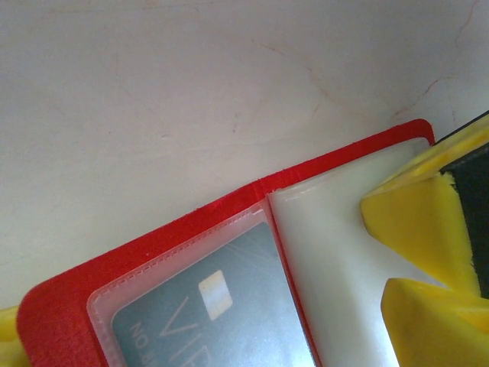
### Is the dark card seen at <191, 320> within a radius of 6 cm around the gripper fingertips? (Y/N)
Y

